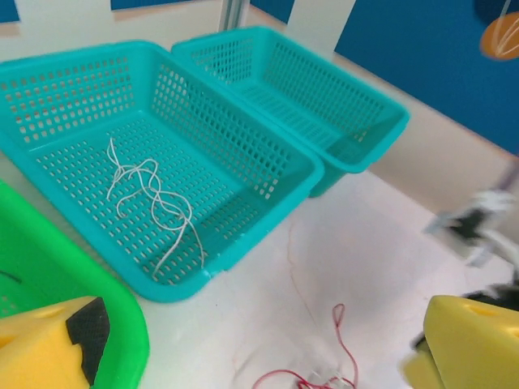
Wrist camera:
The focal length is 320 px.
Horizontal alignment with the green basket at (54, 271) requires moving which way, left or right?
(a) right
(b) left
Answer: (b)
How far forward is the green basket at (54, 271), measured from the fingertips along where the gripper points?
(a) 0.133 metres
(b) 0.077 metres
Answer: (a)
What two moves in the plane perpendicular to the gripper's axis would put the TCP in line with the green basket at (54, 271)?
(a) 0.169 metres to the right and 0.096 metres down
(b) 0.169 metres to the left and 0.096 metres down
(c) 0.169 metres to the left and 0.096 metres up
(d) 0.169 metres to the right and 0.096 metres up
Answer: (b)
